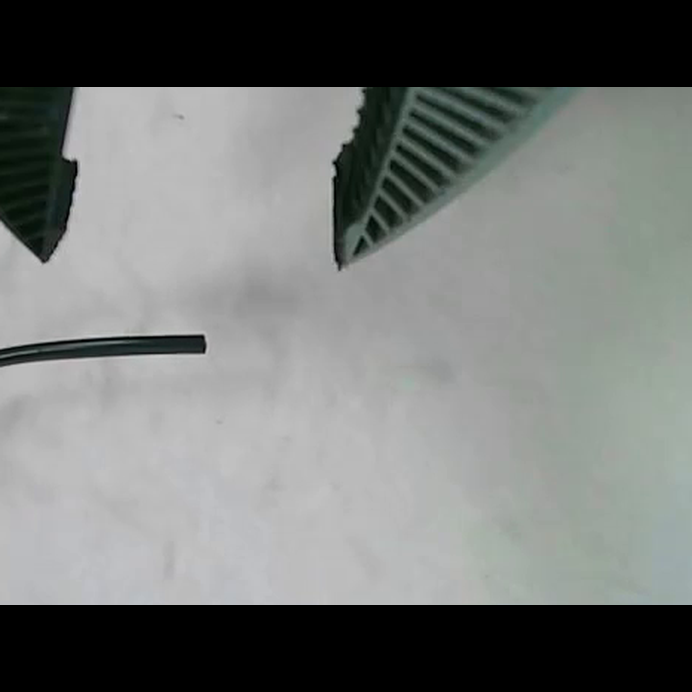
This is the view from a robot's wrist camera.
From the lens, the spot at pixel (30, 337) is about 15.6 cm away.
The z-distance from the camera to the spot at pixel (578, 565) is 18.3 cm.
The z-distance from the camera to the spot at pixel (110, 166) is 15.2 cm.
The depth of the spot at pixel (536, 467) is 17.7 cm.
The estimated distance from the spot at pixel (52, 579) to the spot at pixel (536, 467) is 12.7 cm.
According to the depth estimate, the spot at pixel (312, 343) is 16.3 cm from the camera.
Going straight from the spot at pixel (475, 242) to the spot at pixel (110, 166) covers 8.8 cm.
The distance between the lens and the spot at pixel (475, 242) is 16.7 cm.
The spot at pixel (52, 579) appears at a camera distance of 16.4 cm.
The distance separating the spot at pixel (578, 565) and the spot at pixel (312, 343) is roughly 9.4 cm.
